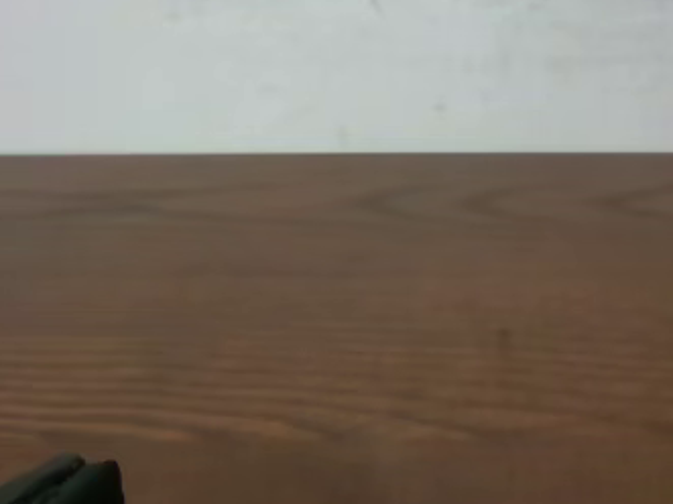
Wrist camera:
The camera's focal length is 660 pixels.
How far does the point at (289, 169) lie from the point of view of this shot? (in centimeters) 60.5 cm
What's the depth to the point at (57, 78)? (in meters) 0.626 m
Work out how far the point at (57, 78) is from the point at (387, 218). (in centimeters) 33.1 cm
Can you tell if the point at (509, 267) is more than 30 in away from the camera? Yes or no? no
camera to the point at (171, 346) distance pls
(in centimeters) 40.2 cm
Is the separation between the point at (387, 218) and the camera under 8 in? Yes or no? no
